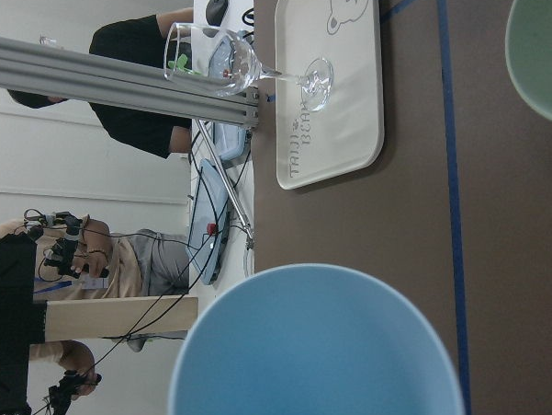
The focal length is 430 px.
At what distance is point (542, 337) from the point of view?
0.298 metres

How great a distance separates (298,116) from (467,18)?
27.1cm

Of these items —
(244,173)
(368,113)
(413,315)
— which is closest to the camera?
(413,315)

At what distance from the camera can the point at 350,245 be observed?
0.490 meters

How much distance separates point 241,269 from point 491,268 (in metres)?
0.709

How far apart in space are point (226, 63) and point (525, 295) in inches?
14.66

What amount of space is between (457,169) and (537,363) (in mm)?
161

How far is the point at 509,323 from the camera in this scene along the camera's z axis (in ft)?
1.049

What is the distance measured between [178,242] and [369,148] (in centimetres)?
120.8

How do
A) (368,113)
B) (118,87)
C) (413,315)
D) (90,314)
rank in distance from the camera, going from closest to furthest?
1. (413,315)
2. (368,113)
3. (118,87)
4. (90,314)

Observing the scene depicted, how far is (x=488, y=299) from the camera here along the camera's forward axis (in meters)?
0.336

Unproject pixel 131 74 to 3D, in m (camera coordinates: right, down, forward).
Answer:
(-0.209, -0.192, 0.623)

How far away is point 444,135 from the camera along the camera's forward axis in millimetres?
383

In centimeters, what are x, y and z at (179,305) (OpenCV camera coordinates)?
(-27.6, 28.2, 122.6)

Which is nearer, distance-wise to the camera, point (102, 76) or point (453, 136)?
point (453, 136)

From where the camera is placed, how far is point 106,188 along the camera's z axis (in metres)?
2.381

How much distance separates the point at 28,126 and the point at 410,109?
7.670 ft

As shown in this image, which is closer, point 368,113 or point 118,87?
point 368,113

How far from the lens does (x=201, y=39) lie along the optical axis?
46.6 cm

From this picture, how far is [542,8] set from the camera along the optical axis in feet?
0.885

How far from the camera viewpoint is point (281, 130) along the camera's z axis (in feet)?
2.077

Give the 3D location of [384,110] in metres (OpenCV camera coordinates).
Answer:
(0.115, -0.103, 0.454)

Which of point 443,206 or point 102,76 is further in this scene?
point 102,76
